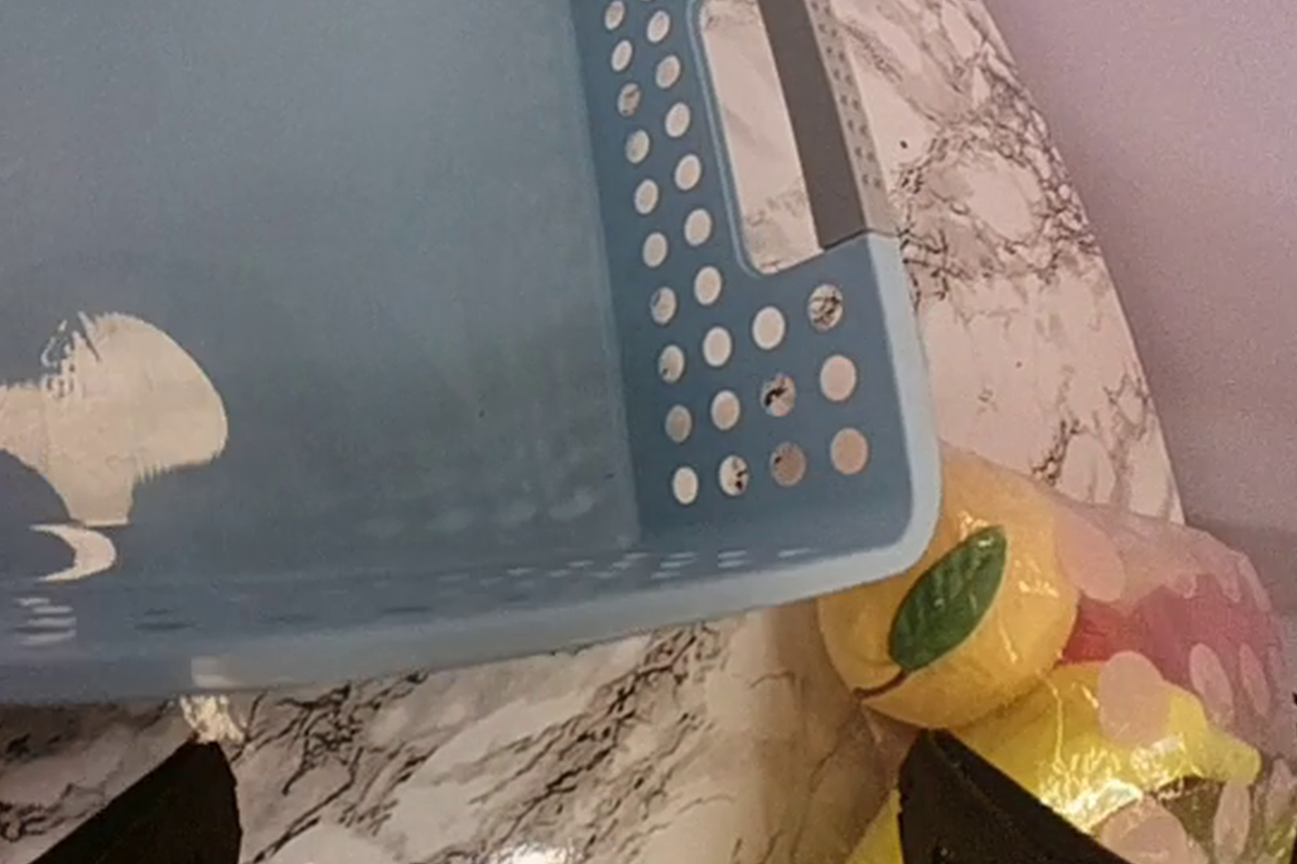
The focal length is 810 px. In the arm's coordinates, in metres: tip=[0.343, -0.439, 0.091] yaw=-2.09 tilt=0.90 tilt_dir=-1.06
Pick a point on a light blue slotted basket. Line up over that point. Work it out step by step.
Light blue slotted basket: at (254, 173)
Going straight down, the gripper lands at: (366, 731)
Gap right in the picture ≈ -0.034 m
Gap up in the picture ≈ 0.121 m
Picture right, in the arm's axes = (cos(yaw), sin(yaw)) = (cos(-2.09), sin(-2.09)) = (-0.496, -0.868)
Picture up, in the arm's axes = (-sin(yaw), cos(yaw)) = (0.868, -0.496)
Move = gap right * picture right + gap up * picture up = -0.034 * (-0.496, -0.868) + 0.121 * (0.868, -0.496) = (0.122, -0.031) m
Target = tip + move = (0.343, -0.439) + (0.122, -0.031) = (0.465, -0.470) m
Length of the move = sqrt(0.122^2 + (-0.031)^2) = 0.126 m
Lined up to begin with (within 0.02 m)? 0.126 >= 0.02, so no
